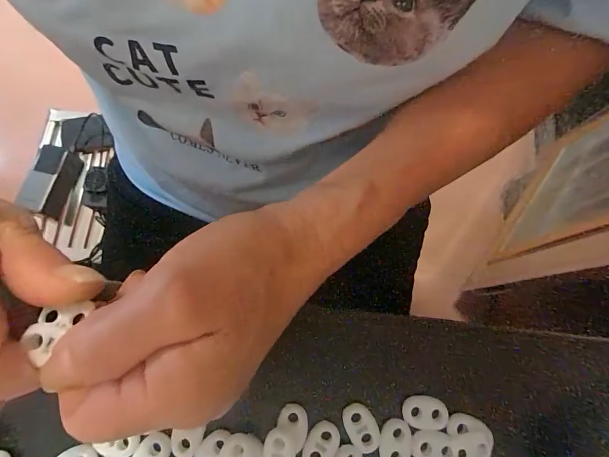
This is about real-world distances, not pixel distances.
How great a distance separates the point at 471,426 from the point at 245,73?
0.21 metres

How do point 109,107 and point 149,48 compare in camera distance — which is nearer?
point 149,48

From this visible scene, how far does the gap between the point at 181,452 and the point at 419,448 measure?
116mm

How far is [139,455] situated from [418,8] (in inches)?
9.26

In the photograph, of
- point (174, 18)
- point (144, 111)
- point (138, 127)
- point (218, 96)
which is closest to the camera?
point (174, 18)

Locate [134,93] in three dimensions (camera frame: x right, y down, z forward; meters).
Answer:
(-0.104, -0.083, 0.207)

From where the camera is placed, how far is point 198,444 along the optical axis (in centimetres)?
16.5

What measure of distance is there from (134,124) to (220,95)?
11.9cm

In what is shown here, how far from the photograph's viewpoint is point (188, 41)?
16.0 centimetres

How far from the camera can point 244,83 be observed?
179mm

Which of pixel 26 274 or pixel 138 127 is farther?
pixel 138 127

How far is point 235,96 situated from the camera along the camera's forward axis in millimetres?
189

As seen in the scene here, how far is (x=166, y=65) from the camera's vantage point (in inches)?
6.83

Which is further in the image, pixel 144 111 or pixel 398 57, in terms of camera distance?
pixel 144 111

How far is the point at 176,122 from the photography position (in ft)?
0.72

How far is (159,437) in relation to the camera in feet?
0.54

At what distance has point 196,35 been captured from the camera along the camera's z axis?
0.16 meters

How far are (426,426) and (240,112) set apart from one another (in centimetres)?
19.8

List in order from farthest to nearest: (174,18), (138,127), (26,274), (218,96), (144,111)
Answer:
(138,127) > (144,111) > (218,96) > (174,18) > (26,274)

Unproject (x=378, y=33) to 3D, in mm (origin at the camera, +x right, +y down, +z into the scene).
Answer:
(31, -83, 144)

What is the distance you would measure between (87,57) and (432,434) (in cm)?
26.7

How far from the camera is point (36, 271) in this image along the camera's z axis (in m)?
0.12

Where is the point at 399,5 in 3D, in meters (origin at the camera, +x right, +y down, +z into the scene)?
(0.038, -0.089, 0.134)
